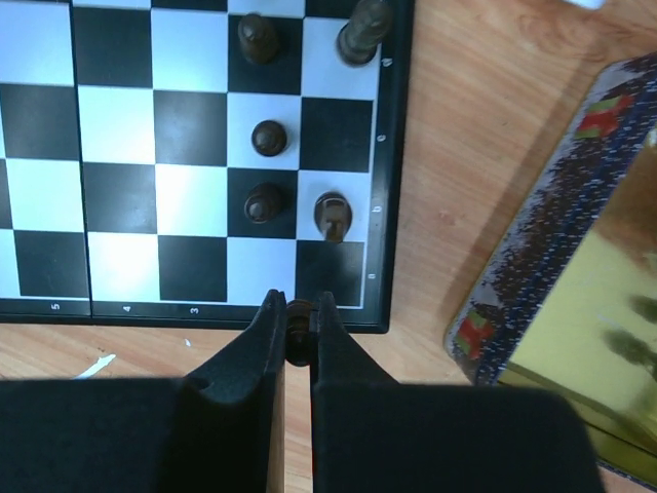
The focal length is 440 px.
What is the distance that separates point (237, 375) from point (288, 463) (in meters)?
0.020

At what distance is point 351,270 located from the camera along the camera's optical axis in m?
0.208

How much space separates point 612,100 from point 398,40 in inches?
3.74

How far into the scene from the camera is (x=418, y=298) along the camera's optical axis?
230mm

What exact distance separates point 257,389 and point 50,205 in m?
0.174

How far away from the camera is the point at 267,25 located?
6.39 inches

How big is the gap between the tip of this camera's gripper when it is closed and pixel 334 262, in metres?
0.059

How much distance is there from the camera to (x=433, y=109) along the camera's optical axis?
210 mm

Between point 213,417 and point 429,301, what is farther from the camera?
point 429,301

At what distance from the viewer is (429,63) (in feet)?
0.673

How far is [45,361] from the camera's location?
0.224m

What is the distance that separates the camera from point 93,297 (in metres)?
0.204

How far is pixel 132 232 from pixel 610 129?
20.9 centimetres

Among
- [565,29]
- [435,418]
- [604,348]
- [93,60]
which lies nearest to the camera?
[435,418]

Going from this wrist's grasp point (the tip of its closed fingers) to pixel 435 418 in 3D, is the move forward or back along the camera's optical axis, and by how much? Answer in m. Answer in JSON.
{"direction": "back", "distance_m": 0.117}

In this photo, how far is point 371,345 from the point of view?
234 millimetres

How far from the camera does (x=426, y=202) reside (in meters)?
0.220

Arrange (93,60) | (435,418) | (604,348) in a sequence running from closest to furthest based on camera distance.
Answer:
(435,418) → (93,60) → (604,348)

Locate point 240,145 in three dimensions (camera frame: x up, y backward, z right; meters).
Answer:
(0.044, -0.192, -0.038)

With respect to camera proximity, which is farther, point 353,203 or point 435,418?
point 353,203

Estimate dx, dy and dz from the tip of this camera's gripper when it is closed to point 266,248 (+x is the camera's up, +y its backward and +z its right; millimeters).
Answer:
(18, -54, -21)

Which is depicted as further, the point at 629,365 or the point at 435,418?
the point at 629,365

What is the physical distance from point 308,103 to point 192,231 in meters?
0.077

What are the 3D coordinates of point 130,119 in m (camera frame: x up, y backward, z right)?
(0.055, -0.187, -0.085)

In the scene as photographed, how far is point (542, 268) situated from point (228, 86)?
0.496 feet

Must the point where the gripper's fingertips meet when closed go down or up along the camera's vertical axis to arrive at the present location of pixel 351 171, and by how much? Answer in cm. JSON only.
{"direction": "up", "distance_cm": 5.2}

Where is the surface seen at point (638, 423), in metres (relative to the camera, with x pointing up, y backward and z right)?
(-0.100, -0.251, 0.176)
